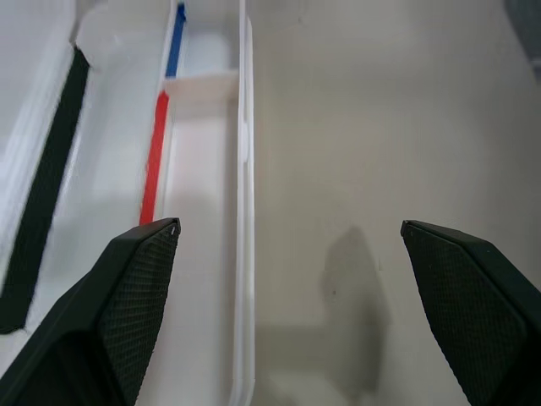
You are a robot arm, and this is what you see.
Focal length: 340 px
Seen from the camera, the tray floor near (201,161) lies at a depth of 141 millimetres.
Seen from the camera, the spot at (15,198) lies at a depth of 123 millimetres.
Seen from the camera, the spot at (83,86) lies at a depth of 163 millimetres.
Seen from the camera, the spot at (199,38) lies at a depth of 168 millimetres.
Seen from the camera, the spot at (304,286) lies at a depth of 115 millimetres.
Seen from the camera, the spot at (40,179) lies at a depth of 133 millimetres.
